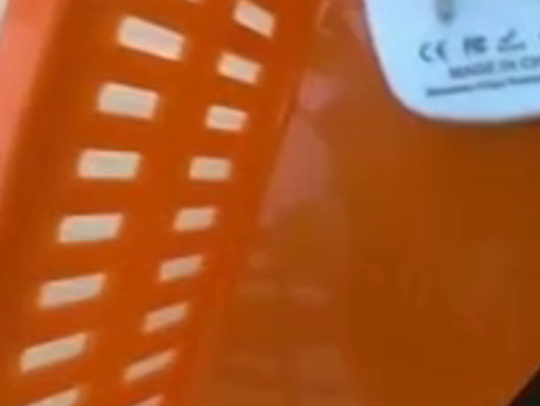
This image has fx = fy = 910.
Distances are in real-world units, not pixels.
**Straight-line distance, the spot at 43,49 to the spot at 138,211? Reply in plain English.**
The straight-line distance between the spot at 43,49 and the spot at 138,211 is 2.8 cm.

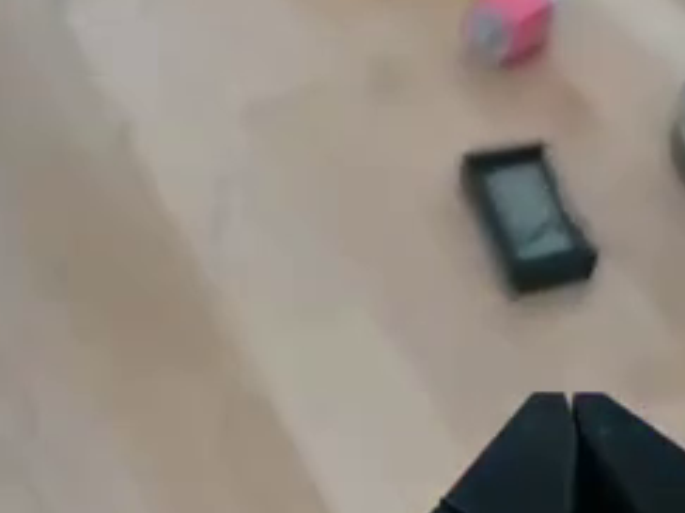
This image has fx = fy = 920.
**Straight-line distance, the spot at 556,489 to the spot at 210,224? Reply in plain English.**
The straight-line distance between the spot at 556,489 and the spot at 210,224 is 29.5 cm.

